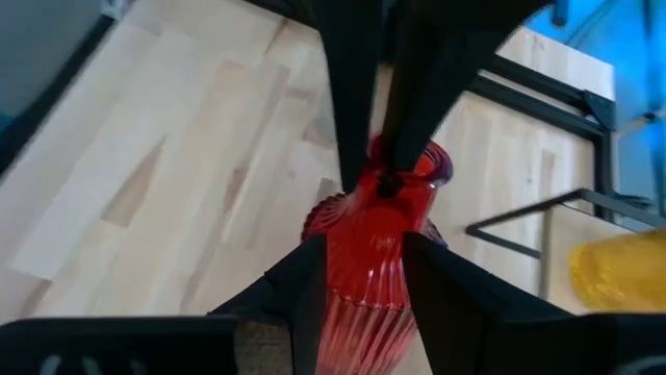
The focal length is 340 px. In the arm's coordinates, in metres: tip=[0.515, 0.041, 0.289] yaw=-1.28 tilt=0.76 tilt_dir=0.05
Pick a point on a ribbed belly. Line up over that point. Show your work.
Ribbed belly: at (363, 259)
Spot straight below the gripper: (372, 244)
Error right in the picture ≈ -0.001 m
Error up in the picture ≈ -0.005 m
Picture right, in the arm's axes = (cos(yaw), sin(yaw)) = (cos(-1.28), sin(-1.28)) = (0.287, -0.958)
Picture up, in the arm's axes = (-sin(yaw), cos(yaw)) = (0.958, 0.287)
Move = error right × picture right + error up × picture up = -0.001 × (0.287, -0.958) + (-0.005) × (0.958, 0.287) = (-0.005, 0.000) m
New position = tip + move = (0.515, 0.041) + (-0.005, 0.000) = (0.510, 0.041) m
Distance to move = √((-0.005)² + 0.000²) = 0.005 m
Lined up before the move (within 0.02 m)? 0.005 < 0.02, so yes
